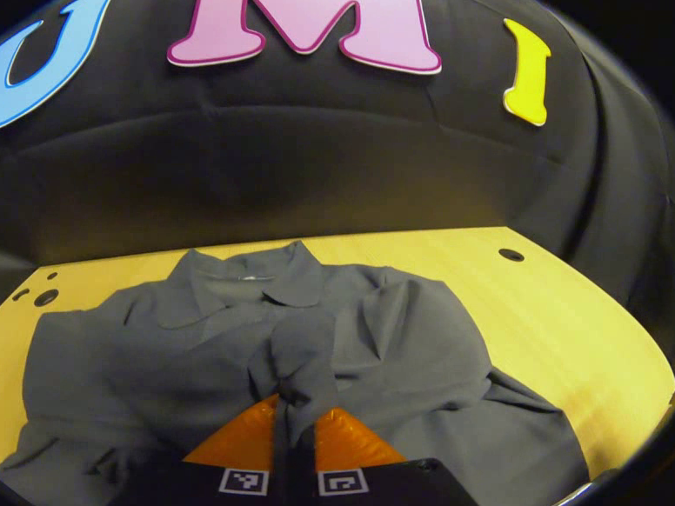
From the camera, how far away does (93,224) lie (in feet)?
1.06

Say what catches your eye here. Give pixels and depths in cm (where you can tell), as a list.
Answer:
- wooden bench (550, 319)
- grey garment (227, 355): 19.4 cm

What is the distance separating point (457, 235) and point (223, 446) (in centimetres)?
51.1

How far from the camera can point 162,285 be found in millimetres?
285

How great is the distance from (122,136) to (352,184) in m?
0.34

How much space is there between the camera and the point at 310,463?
0.07 m

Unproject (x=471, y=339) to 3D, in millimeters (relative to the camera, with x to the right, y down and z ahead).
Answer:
(116, 79, 207)

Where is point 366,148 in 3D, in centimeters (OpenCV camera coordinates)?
(4.4, -16.5, 36.3)

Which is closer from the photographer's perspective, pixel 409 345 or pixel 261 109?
pixel 409 345

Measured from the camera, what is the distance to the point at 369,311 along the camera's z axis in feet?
0.86

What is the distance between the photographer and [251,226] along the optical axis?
0.41m

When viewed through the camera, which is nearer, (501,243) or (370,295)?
(370,295)

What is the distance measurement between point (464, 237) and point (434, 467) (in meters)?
0.48

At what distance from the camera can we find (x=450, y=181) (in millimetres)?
435

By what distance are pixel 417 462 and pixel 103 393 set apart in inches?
9.08

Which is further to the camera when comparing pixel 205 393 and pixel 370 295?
pixel 370 295

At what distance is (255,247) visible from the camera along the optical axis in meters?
0.42

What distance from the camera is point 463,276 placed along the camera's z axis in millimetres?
365
